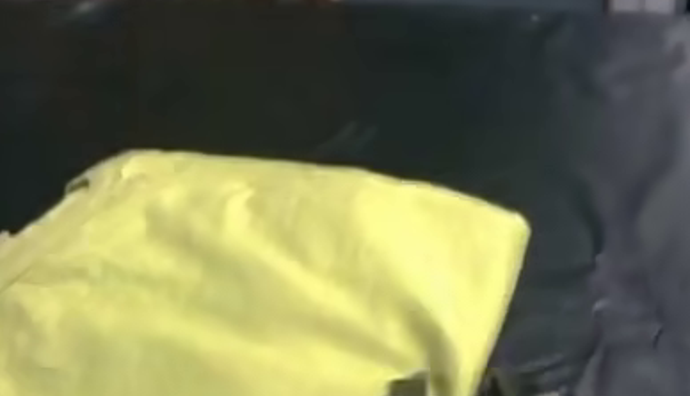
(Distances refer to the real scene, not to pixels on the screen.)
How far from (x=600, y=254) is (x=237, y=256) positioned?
17.5 centimetres

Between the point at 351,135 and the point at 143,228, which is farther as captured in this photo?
the point at 351,135

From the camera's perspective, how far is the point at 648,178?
0.313 metres

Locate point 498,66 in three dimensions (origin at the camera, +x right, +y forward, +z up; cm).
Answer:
(11.9, 45.0, 10.1)

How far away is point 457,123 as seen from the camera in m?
0.400

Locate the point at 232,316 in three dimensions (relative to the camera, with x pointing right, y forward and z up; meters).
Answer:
(-0.051, 0.274, -0.055)

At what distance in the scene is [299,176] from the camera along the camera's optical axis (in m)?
0.308

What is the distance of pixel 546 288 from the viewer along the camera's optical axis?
268 mm

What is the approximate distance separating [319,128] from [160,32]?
30.0 centimetres

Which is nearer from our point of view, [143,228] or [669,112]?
[143,228]

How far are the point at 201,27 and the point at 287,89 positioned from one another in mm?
200

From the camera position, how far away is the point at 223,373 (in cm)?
25.9

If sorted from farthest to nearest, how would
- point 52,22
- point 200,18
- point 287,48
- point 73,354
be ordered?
1. point 52,22
2. point 200,18
3. point 287,48
4. point 73,354

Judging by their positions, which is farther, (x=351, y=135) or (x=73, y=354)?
(x=351, y=135)

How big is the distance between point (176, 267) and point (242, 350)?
0.166ft

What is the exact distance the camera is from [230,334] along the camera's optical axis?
26.8cm

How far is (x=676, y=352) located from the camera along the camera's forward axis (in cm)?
22.5

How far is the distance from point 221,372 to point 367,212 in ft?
0.312

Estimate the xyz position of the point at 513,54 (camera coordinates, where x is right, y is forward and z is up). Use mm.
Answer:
(134, 464, 115)

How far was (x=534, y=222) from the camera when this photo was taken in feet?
1.005

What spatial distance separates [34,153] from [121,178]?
0.190 metres

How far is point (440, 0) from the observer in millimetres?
2879

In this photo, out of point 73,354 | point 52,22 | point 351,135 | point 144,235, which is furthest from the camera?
point 52,22
